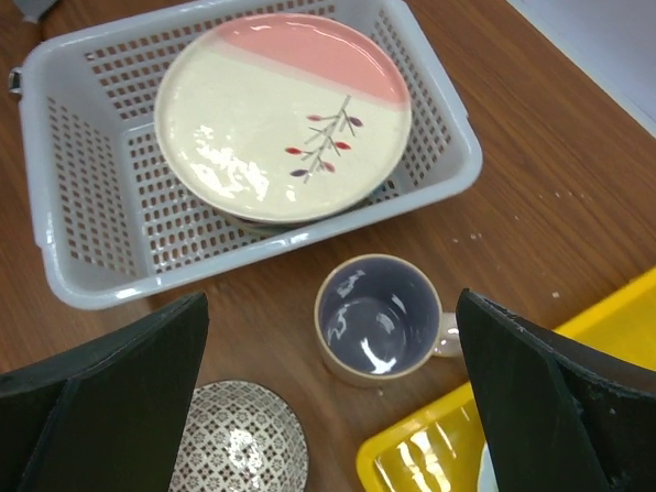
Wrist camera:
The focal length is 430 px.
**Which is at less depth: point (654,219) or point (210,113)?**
The nearer one is point (210,113).

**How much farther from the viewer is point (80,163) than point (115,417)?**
About 30.4 cm.

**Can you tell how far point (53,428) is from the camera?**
About 6.9 cm.

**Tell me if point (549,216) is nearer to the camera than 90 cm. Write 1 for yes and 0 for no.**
1

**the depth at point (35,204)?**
Roughly 33.3 cm.

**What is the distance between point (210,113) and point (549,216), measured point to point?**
It comes to 34.6 cm.

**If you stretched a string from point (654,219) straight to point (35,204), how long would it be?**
My estimate is 57.4 cm.

